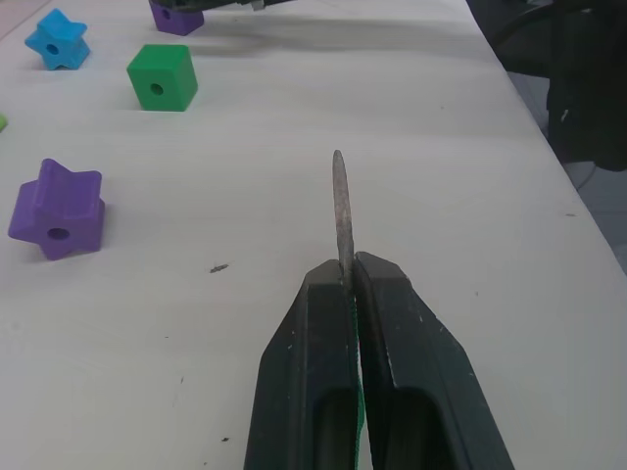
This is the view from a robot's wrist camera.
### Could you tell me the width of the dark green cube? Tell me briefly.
Around 3.8 centimetres, I'd say.

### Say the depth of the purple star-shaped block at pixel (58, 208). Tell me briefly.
It's about 15.3 centimetres away.

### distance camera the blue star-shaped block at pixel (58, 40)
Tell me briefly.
Maybe 25.9 centimetres.

